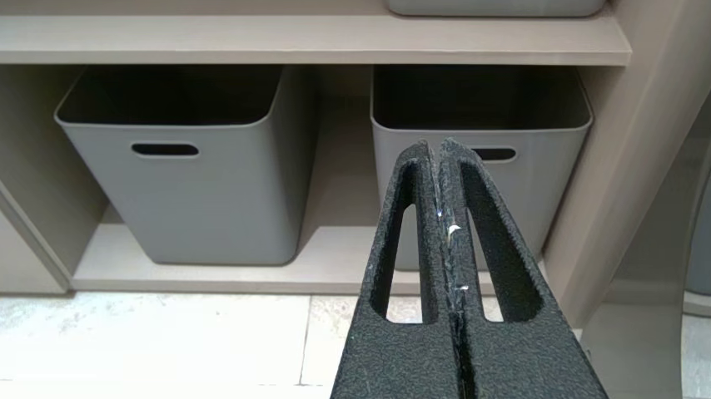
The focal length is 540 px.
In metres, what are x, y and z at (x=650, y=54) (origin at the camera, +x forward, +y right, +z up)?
(0.468, 0.268, 0.132)

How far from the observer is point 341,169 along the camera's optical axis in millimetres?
980

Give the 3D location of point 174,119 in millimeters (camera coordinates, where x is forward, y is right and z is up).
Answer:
(887, -293, 132)

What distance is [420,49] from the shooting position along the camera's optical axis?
52.3 centimetres

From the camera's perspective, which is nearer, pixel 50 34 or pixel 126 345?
pixel 50 34

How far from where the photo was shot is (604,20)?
53.5cm

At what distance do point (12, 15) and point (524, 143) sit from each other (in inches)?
22.64

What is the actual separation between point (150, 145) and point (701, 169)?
0.569 m

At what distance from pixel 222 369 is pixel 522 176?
0.492m

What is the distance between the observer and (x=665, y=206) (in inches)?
17.99

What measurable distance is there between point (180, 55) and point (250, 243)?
0.336 m

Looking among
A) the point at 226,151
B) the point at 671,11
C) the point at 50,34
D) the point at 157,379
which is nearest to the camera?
the point at 671,11

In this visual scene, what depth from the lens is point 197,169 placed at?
0.677 m

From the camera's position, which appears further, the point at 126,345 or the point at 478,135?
the point at 126,345

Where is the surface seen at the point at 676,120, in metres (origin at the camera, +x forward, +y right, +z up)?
(0.494, 0.307, 0.075)

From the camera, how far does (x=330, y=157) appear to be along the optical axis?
1000 millimetres

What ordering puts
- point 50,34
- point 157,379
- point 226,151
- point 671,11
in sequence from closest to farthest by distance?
point 671,11
point 50,34
point 226,151
point 157,379

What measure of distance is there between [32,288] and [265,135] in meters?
0.479

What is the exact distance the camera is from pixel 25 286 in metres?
0.841

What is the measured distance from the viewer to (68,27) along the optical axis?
22.47 inches

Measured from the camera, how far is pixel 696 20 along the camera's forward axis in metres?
0.419

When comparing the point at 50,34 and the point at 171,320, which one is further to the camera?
the point at 171,320

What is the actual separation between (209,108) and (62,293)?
0.367 metres
